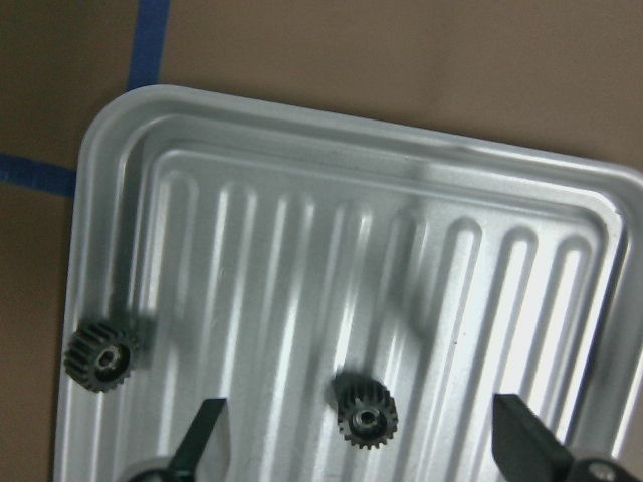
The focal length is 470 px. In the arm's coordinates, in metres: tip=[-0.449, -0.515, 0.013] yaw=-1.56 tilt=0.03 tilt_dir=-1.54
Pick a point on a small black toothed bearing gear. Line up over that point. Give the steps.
Small black toothed bearing gear: pixel (101, 353)
Spot straight below the gripper: (356, 400)
Offset right in the image: about -0.088 m
Offset up in the image: about 0.021 m
Image right, in the arm's axes = (cos(yaw), sin(yaw)) = (cos(-1.56), sin(-1.56)) = (0.011, -1.000)
Image up, in the arm's axes = (-sin(yaw), cos(yaw)) = (1.000, 0.011)
Move = offset right * image right + offset up * image up = -0.088 * (0.011, -1.000) + 0.021 * (1.000, 0.011) = (0.020, 0.088) m
Goal = tip + move = (-0.449, -0.515) + (0.020, 0.088) = (-0.429, -0.427) m
Distance to move = sqrt(0.020^2 + 0.088^2) = 0.090 m
Lined up before the move (within 0.02 m)? 0.090 >= 0.02, so no
